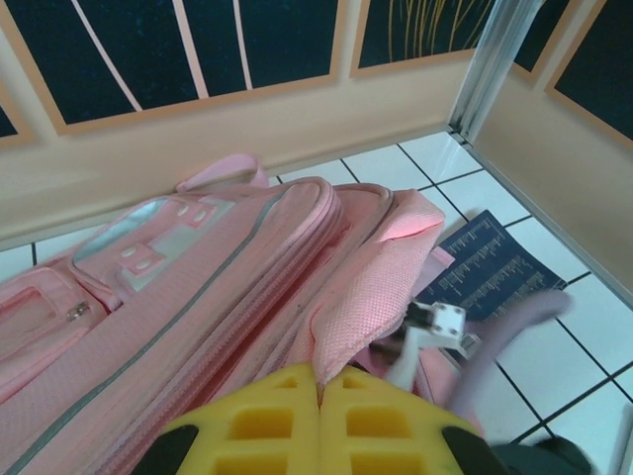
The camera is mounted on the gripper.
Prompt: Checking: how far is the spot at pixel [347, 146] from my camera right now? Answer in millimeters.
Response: ~592mm

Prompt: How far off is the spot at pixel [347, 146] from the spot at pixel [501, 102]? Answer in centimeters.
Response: ~26.2cm

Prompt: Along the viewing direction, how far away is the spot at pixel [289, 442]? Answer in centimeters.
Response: ~6.0cm

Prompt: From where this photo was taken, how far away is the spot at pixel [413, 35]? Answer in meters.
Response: ~0.516m

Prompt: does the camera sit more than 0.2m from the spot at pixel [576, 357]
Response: Yes

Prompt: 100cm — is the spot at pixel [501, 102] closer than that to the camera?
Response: Yes

